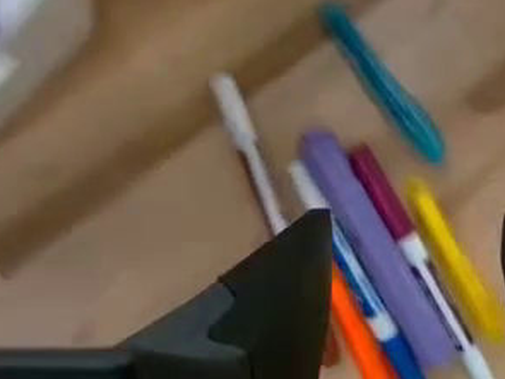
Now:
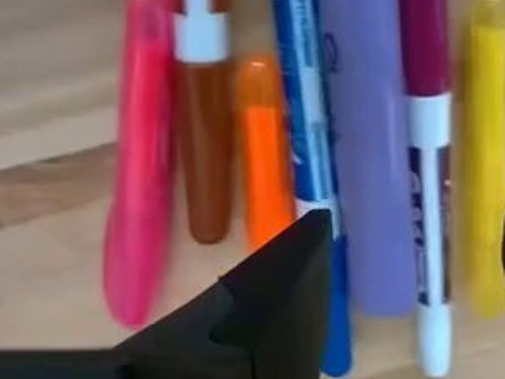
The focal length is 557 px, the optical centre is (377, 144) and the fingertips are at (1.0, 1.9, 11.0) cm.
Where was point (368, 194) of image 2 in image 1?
[402, 301]
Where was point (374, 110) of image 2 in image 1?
[384, 256]
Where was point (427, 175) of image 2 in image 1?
[425, 277]
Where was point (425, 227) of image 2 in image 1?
[438, 305]
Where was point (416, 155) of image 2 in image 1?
[415, 270]
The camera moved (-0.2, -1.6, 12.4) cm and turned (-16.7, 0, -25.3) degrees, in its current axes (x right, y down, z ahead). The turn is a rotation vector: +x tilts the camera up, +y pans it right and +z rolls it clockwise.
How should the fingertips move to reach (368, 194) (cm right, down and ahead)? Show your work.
Match in image 1: (402, 301)
Lens distortion: small
Without the rotation = (402, 301) rotated by (16.7, 0, 25.3) degrees = (369, 136)
Disparity in y = 136 - 194 = -58 px
Pixels from centre = 136 - 144 = -8 px
Depth = (focal length * move down - pixels from centre * move ahead) / disparity = (557 * (-1.6) - (-8) * 12.4) / (-58) = (-891.2 - (-99.2)) / (-58) = -792 / (-58) = 13.7 cm
Right of the camera = (x - centre x) * depth / focal length = (368 - 377) * 13.7 / 557 = -0.2 cm
Down from the camera = (y - centre y) * depth / focal length = (194 - 144) * 13.7 / 557 = 1.2 cm
Offset = (right, down, depth) - fingertips = (-0.2, 1.2, 13.7) - (1.0, 1.9, 11.0) = (-1.2, -0.7, 2.7) cm
Between the fingers? no
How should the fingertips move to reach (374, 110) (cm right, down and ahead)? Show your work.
Match in image 1: (384, 256)
Lens distortion: small, but the point shifts too little to triangulate reliably
Depth ≈ 12.5 cm
Right of the camera = (x - centre x) * depth / focal length = (374 - 377) * 12.5 / 557 = -0.1 cm
Down from the camera = (y - centre y) * depth / focal length = (110 - 144) * 12.5 / 557 = -0.8 cm
Offset = (right, down, depth) - fingertips = (-0.1, -0.8, 12.5) - (1.0, 1.9, 11.0) = (-1.1, -2.7, 1.5) cm
Between the fingers? no
